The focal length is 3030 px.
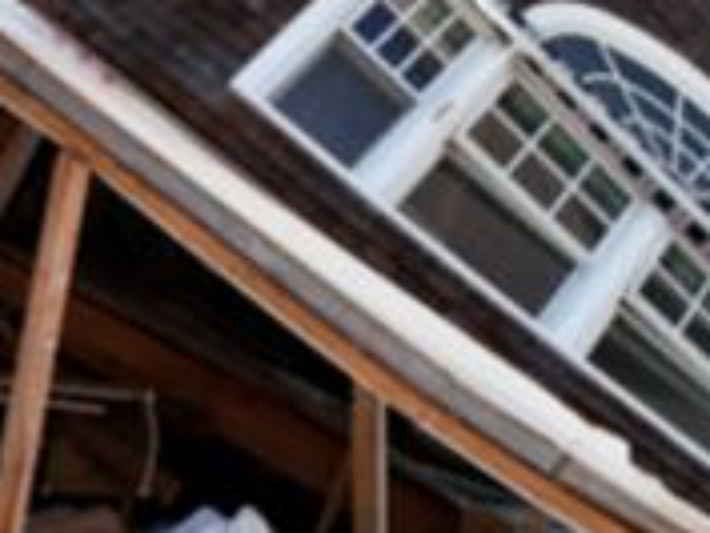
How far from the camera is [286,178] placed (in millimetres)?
10918

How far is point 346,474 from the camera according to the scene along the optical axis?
449 inches

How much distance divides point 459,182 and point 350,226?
36.7 inches

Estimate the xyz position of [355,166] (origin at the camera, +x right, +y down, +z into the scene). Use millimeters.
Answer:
(-1, -378, 11425)

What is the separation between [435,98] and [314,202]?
1.03 metres

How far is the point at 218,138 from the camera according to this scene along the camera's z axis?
10663 millimetres

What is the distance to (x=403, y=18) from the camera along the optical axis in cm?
1219

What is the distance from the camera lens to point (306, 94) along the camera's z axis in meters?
11.7

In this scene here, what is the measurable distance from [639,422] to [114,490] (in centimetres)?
202

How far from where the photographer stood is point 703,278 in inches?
468

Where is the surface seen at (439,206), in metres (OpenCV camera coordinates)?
(0.32, -0.23, 11.61)

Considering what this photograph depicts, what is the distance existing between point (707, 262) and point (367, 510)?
2107mm

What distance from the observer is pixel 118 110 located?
9989 mm

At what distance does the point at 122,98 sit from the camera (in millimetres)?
9998

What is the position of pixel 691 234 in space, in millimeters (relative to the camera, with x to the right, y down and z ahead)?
(1305, -124, 11840)

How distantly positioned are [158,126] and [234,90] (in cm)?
123

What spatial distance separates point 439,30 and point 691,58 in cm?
168

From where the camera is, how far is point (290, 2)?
39.1 feet
